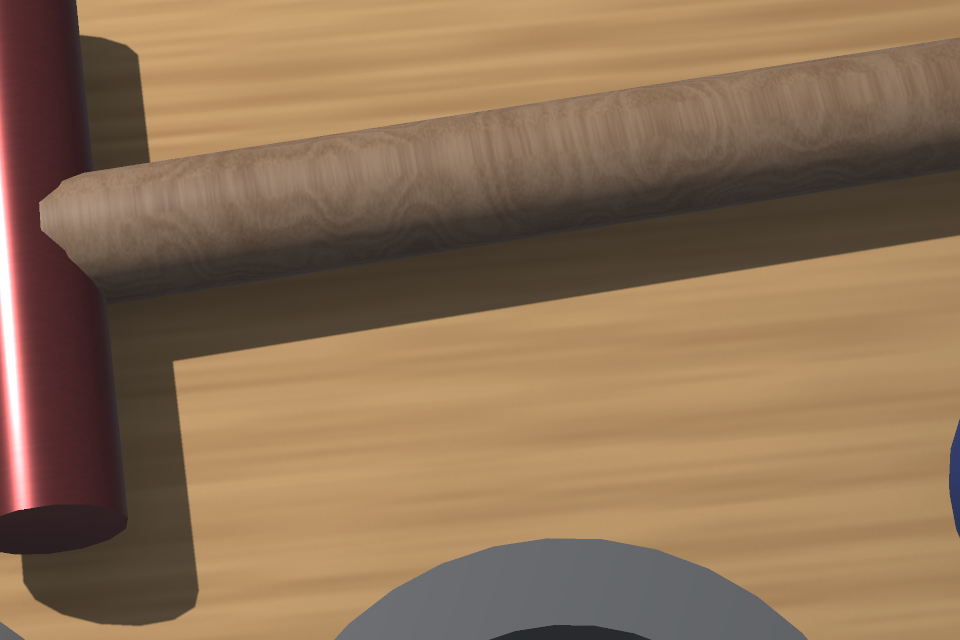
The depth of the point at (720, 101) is 13.9 in.
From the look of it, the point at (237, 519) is 13.8 in from the camera.
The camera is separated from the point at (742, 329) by 14.3 in.
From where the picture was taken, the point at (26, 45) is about 14.2 in away.
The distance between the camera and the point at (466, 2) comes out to 15.4 in.
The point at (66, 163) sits 13.9 in from the camera.
